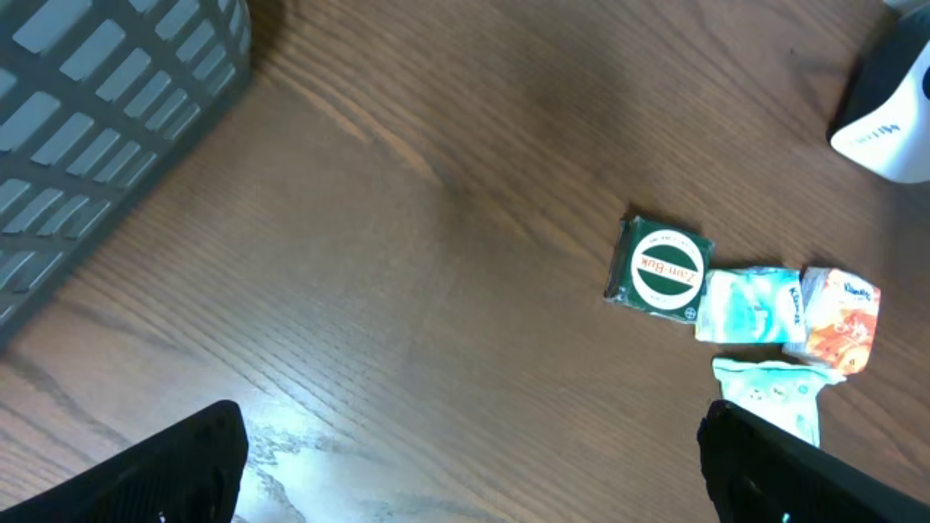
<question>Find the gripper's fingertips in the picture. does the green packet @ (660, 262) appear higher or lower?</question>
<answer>The green packet @ (660, 262) is higher in the picture.</answer>
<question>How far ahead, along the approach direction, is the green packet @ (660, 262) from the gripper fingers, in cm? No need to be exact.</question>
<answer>Still 23 centimeters.</answer>
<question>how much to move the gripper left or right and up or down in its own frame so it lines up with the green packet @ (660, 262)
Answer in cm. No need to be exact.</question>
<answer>Move the gripper 13 centimeters right and 7 centimeters down.</answer>
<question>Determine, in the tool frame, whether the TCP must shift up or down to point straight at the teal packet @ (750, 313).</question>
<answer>In the tool frame, pointing straight at the teal packet @ (750, 313) requires the gripper to move down.</answer>
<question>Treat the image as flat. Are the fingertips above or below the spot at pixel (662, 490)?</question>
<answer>In the image, the fingertips are above the spot at pixel (662, 490).</answer>
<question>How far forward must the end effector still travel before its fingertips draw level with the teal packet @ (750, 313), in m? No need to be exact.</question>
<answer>Approximately 0.21 meters.</answer>
